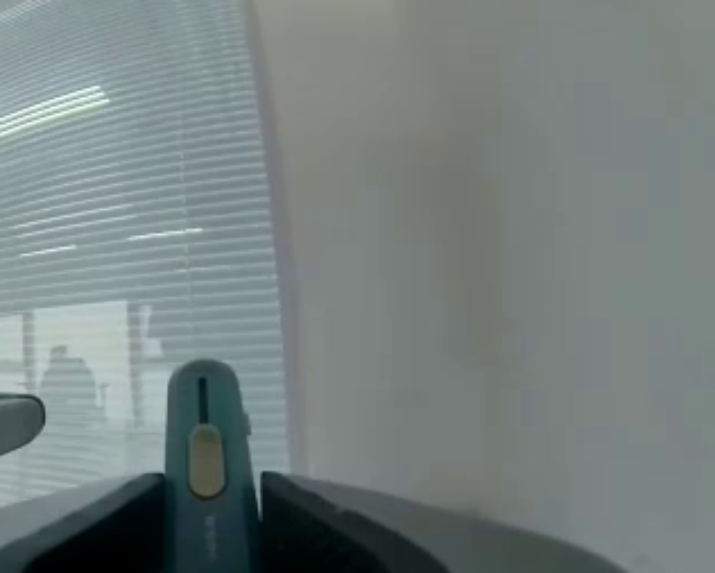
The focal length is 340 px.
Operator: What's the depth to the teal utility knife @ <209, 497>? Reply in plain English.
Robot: The camera sees the teal utility knife @ <209, 497> at a depth of 8.6cm.
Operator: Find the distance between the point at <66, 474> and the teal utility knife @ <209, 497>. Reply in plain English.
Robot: Measured in 3D, the distance from the point at <66, 474> to the teal utility knife @ <209, 497> is 60.2cm.
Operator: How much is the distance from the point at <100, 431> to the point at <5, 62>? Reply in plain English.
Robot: distance from the point at <100, 431> to the point at <5, 62> is roughly 92.8cm
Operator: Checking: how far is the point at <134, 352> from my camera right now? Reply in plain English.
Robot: The camera's distance to the point at <134, 352> comes out to 46.0cm.
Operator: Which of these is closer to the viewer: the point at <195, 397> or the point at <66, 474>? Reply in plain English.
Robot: Of the point at <195, 397> and the point at <66, 474>, the camera is closer to the point at <195, 397>.
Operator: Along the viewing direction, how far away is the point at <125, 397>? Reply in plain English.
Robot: The camera sees the point at <125, 397> at a depth of 44.6cm.
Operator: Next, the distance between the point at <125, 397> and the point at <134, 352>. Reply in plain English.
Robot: Measured point to point, the point at <125, 397> and the point at <134, 352> are 8.0cm apart.
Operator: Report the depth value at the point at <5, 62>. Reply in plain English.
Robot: The estimated depth of the point at <5, 62> from the camera is 45.5cm.
